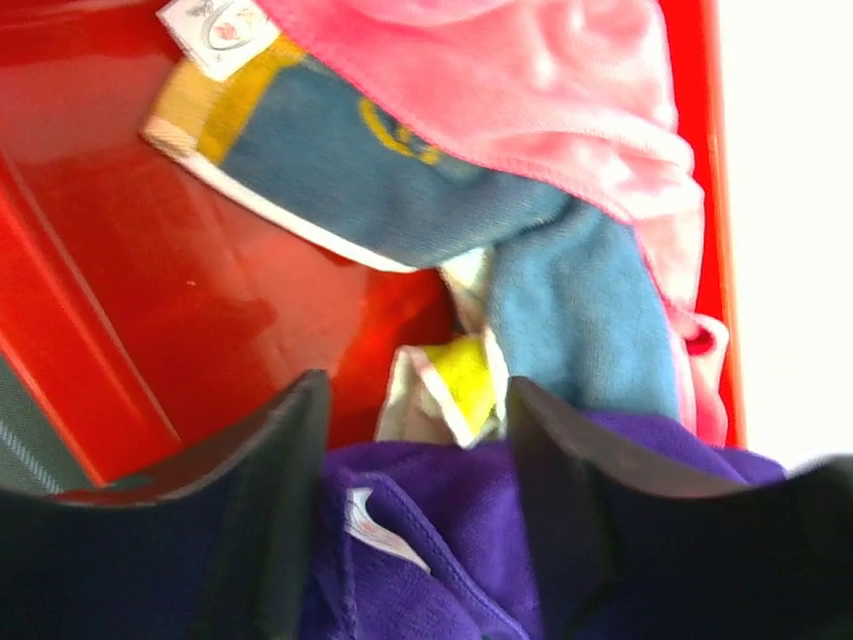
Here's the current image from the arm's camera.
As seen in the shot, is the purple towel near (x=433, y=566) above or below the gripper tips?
below

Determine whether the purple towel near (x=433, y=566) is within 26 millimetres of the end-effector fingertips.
nope

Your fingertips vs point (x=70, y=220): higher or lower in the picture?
lower

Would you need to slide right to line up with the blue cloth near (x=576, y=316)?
yep

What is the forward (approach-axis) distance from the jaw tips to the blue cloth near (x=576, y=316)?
2.3 inches

